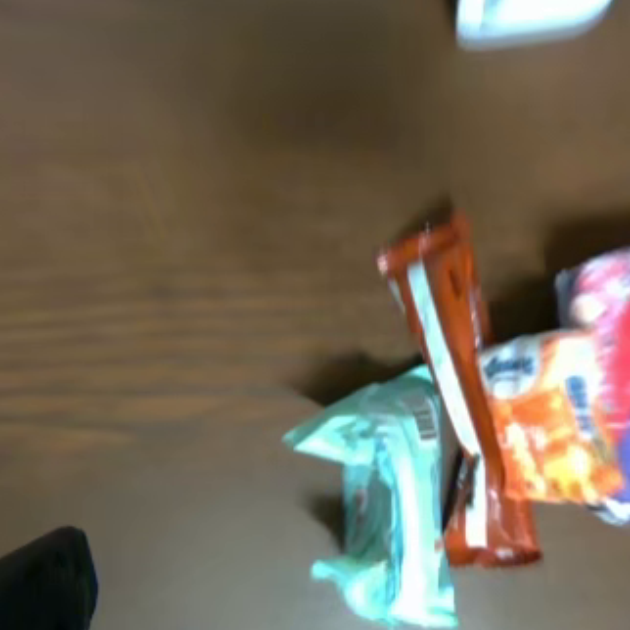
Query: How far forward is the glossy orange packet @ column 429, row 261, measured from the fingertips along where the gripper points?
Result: Around 230mm.
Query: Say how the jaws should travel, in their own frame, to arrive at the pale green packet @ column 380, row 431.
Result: Left 5mm, down 85mm and forward 161mm.
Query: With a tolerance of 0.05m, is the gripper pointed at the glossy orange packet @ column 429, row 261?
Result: Yes.
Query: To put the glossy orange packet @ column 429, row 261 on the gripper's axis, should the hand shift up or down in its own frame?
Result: Down.
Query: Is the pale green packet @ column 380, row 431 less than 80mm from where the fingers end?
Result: No.
